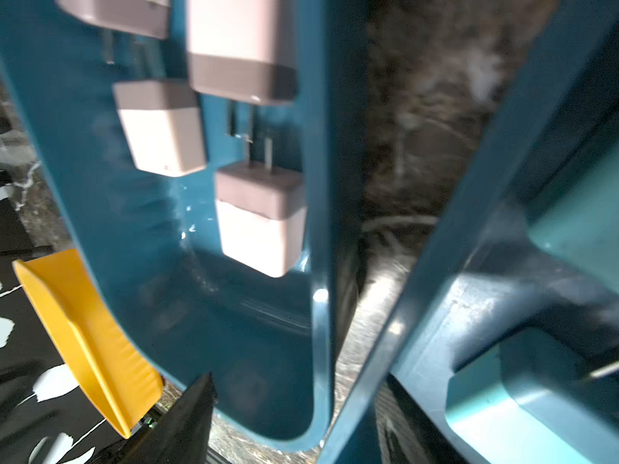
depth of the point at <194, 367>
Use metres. 0.148 m, roughly.
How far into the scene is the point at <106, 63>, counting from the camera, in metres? About 0.127 m from the camera.
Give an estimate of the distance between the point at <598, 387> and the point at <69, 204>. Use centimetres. Somewhere around 23.3 cm.
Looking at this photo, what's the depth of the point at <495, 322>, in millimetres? It's about 117 mm away.
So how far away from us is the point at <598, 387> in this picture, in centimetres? The point at <598, 387> sits about 9.2 cm away.
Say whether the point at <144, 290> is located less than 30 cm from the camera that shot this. Yep
